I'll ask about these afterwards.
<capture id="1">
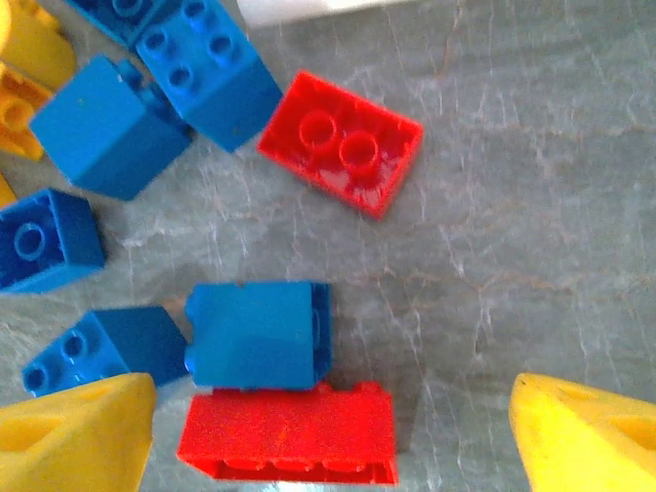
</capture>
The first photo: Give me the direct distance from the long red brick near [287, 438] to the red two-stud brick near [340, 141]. 9.4 cm.
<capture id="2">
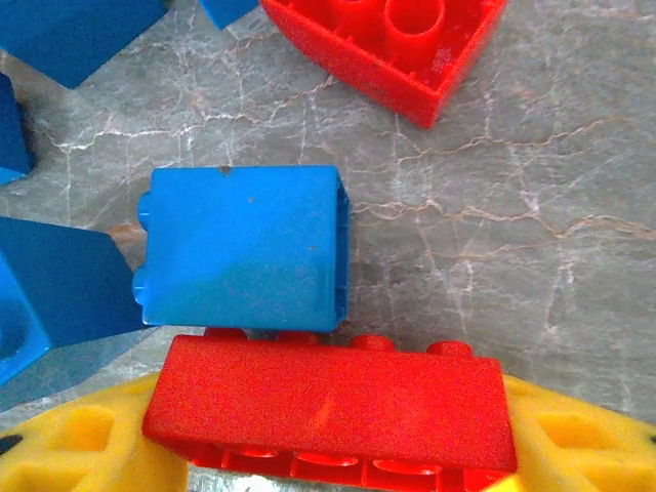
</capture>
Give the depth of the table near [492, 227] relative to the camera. 10.2 cm.
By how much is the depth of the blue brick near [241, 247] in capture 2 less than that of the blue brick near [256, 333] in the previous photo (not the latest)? 4.4 cm.
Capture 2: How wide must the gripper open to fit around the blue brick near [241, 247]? 4.2 cm.
